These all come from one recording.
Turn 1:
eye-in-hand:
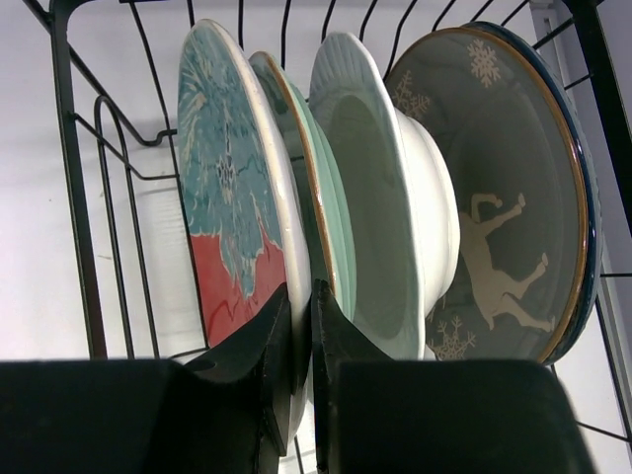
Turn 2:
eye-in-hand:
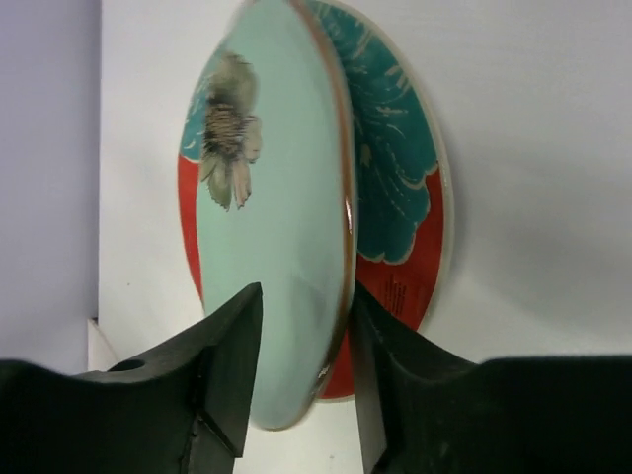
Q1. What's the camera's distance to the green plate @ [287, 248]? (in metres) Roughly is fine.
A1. 0.18

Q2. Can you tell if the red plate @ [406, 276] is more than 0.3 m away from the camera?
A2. No.

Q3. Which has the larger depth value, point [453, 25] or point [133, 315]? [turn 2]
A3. point [133, 315]

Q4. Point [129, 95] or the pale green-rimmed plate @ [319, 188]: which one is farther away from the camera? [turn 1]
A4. point [129, 95]

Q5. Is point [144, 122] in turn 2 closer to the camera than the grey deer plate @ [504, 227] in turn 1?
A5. No.

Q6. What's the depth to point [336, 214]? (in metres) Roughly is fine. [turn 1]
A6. 0.13

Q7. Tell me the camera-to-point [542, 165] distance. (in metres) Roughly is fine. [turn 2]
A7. 0.14

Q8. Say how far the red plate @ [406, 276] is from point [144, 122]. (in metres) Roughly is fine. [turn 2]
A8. 0.31

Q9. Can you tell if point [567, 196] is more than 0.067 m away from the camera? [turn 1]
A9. Yes.

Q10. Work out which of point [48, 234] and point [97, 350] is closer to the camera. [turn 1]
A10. point [97, 350]

